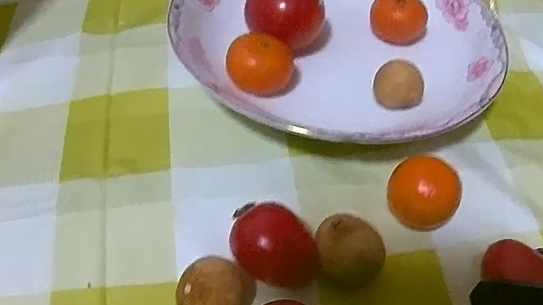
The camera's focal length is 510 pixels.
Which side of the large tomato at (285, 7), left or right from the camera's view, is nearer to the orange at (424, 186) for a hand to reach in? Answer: right
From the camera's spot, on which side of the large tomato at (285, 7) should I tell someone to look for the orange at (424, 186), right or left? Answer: right
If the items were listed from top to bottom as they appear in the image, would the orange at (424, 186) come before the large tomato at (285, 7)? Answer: no
